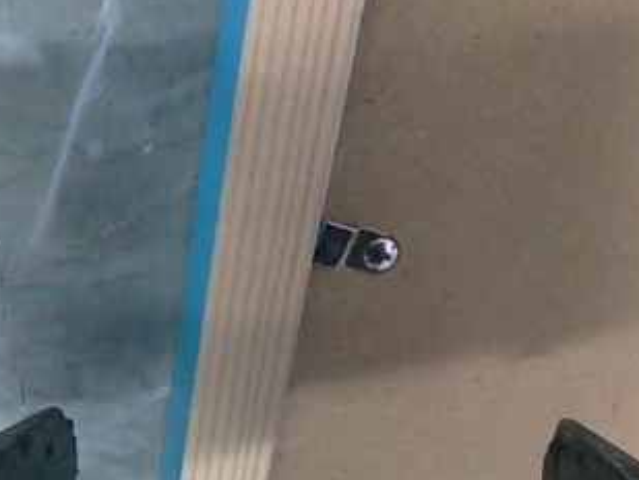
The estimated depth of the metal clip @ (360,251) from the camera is 15 centimeters.
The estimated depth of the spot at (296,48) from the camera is 13 centimeters.
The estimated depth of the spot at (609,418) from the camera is 19 centimeters.
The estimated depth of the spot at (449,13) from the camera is 14 centimeters.
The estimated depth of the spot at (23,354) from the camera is 15 centimeters.
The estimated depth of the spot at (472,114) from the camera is 15 centimeters.
